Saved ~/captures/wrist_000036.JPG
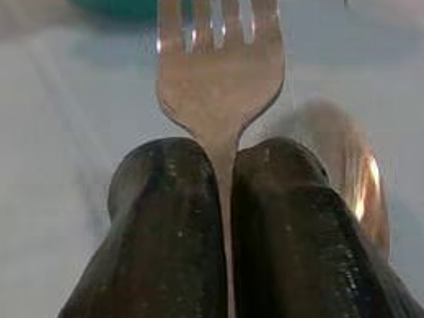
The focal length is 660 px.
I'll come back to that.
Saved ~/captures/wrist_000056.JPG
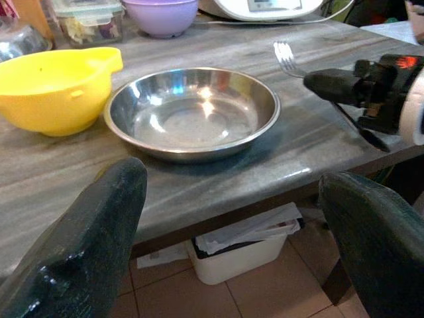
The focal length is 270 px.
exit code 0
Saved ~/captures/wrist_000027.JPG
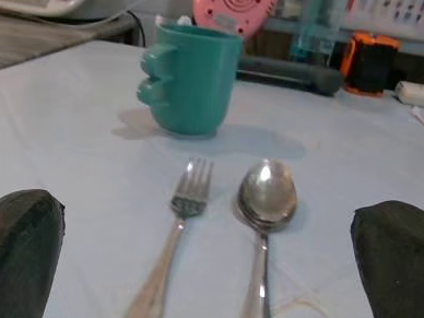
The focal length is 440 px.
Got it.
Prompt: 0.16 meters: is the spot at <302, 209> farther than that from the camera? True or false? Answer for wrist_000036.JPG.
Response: false

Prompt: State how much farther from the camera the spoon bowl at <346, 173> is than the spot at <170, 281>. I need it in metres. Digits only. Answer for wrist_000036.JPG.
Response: 0.087

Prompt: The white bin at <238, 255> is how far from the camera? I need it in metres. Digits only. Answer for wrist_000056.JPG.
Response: 0.733

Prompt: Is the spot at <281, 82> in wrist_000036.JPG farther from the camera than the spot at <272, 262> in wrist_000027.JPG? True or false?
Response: false

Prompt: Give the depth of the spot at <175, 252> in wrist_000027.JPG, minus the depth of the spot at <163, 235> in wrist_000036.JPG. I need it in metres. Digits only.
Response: 0.178

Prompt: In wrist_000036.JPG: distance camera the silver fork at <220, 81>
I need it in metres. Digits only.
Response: 0.119

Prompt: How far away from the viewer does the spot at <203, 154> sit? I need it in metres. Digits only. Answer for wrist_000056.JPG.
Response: 0.203

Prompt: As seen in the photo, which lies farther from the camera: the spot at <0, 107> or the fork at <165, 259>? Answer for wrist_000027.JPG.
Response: spot at <0, 107>

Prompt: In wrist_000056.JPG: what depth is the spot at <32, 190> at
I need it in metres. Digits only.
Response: 0.207

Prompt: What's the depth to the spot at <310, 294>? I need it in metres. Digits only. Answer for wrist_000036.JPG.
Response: 0.064

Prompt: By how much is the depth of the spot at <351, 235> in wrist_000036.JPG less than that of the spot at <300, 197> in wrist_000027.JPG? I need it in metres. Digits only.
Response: 0.268

